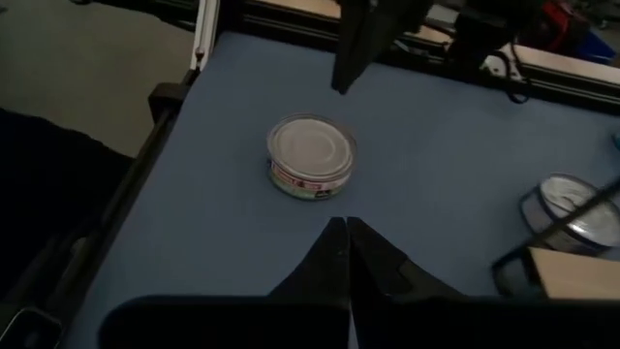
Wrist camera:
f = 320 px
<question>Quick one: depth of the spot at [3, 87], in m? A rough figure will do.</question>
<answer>1.15</answer>
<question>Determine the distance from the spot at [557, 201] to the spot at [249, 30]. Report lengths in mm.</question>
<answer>413</answer>
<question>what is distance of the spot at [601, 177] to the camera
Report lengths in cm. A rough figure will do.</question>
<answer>39</answer>
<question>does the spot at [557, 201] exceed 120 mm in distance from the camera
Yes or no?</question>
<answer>yes</answer>
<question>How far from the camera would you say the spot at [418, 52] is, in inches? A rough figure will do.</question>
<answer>18</answer>
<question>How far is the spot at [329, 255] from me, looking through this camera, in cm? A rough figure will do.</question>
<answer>8</answer>
